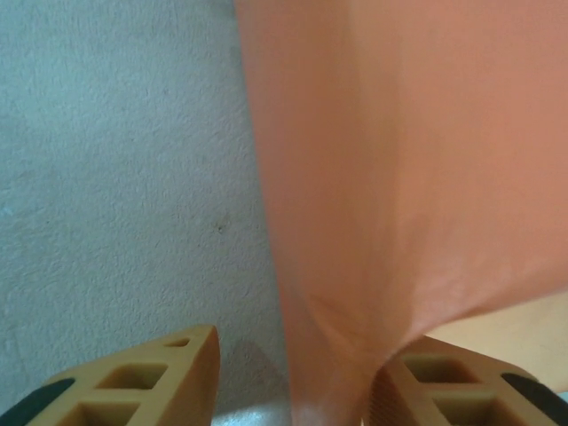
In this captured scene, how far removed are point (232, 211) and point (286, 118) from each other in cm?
3.4

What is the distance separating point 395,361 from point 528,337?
9.4 cm

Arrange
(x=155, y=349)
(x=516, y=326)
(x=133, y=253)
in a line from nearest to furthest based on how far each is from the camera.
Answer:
(x=155, y=349) < (x=133, y=253) < (x=516, y=326)

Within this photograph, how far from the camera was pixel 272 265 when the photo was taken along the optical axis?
0.107 m

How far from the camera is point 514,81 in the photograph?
14.4 cm

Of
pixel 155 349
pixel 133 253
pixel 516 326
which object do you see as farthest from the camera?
pixel 516 326

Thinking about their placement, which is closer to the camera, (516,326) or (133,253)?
(133,253)

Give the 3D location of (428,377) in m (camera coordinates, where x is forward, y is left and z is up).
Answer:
(0.073, -0.031, -0.035)

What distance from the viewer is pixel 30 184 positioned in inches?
3.62

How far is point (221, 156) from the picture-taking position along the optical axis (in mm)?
104

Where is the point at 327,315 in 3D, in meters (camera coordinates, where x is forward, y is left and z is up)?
(0.109, -0.015, -0.033)

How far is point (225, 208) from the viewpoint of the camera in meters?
0.104

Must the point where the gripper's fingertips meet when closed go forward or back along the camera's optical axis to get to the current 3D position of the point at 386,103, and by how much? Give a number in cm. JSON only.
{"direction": "forward", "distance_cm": 3.8}

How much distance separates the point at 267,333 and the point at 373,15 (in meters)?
0.116

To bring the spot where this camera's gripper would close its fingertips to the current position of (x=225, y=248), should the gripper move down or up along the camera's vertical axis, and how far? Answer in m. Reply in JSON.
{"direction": "up", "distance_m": 0.023}

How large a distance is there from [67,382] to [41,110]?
0.071 meters

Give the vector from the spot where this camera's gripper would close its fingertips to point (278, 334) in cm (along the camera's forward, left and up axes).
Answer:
(1.3, 0.1, -0.4)

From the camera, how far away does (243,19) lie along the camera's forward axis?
4.17 inches

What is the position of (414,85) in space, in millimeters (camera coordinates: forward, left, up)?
(136, -53, 49)

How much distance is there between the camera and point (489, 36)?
0.458 ft

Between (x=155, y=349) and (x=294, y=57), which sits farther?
(x=294, y=57)

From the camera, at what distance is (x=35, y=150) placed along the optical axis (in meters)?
0.092

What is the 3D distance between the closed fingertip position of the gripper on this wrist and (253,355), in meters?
0.018

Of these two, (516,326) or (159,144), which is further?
(516,326)

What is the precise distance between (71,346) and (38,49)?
81 mm

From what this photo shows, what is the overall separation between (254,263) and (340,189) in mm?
40

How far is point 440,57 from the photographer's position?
0.448 feet
